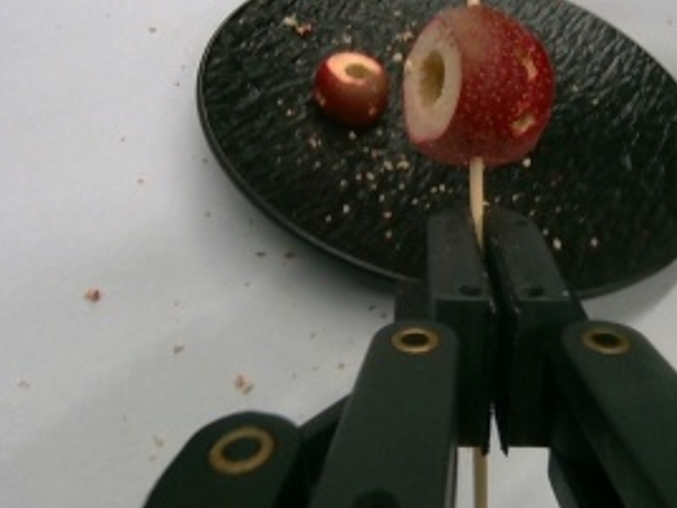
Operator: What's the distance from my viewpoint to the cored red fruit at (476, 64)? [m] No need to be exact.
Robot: 0.08 metres
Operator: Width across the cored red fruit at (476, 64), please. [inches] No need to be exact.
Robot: 1 inch
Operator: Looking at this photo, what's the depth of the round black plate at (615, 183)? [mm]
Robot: 217 millimetres
